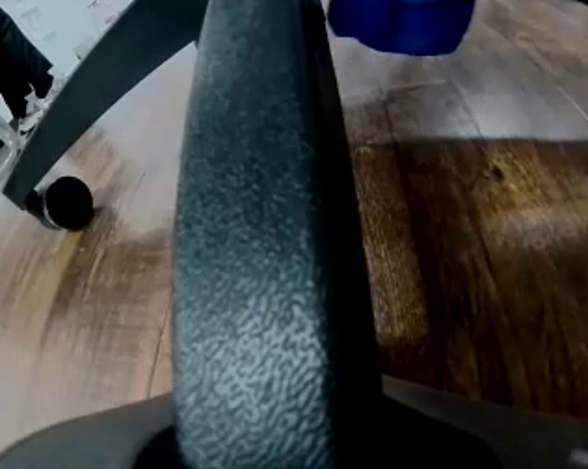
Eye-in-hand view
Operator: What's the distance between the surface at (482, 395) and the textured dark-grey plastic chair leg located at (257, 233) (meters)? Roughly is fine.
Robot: 0.12 meters
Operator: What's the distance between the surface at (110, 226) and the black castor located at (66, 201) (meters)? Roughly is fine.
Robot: 0.08 meters
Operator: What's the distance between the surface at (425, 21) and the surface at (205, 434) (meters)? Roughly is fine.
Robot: 0.18 meters
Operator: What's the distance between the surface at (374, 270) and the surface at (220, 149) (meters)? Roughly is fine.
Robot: 0.10 meters
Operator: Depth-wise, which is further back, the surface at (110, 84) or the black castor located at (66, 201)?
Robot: The black castor located at (66, 201)
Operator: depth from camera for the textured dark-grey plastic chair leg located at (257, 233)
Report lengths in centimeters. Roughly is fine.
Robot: 9 centimeters
